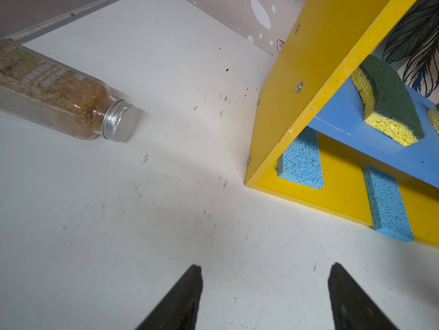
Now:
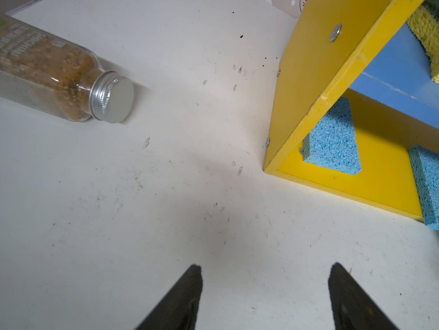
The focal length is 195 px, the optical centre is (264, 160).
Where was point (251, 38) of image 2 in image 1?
[235, 71]
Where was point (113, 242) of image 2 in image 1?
[116, 243]
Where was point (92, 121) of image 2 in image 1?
[98, 139]
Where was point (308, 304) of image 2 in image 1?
[280, 295]
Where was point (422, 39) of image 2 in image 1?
[360, 91]
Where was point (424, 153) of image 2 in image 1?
[374, 172]
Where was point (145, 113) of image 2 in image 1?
[143, 133]
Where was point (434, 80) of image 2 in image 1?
[365, 121]
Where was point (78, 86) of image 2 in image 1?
[94, 111]
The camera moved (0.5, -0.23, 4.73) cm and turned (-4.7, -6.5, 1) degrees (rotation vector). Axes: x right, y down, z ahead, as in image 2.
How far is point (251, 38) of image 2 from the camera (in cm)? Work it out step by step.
Same point in image 1: (235, 71)
Lens distortion: small, but non-square pixels can throw off triangulation
Estimated depth ≈ 33.2 cm
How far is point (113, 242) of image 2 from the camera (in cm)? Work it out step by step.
Same point in image 1: (116, 243)
Lens distortion: small, but non-square pixels can throw off triangulation
Estimated depth ≈ 15.7 cm
